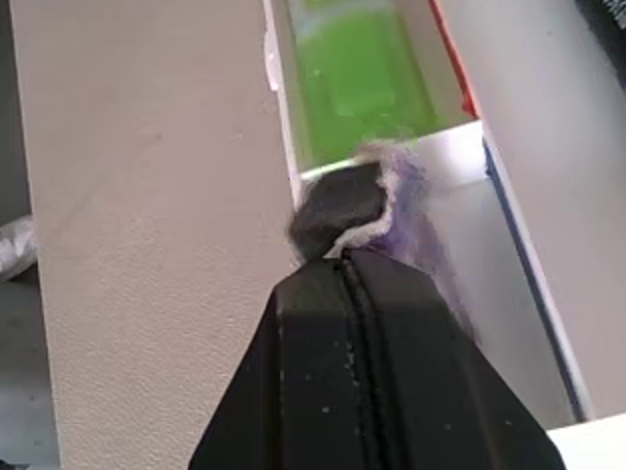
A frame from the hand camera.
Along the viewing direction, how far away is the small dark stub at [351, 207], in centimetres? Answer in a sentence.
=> The range from the camera to the small dark stub at [351, 207] is 10.5 centimetres.
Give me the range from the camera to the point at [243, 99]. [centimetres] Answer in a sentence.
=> From the viewpoint of this photo, the point at [243, 99] is 21.4 centimetres away.
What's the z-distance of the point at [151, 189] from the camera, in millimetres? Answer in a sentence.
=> The point at [151, 189] is at a depth of 212 millimetres.
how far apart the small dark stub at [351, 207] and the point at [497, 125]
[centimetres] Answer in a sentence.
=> The actual distance between the small dark stub at [351, 207] and the point at [497, 125] is close to 7.6 centimetres.
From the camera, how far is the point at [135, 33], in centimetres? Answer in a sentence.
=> The depth of the point at [135, 33] is 24.9 centimetres.
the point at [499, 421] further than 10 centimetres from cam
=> No.
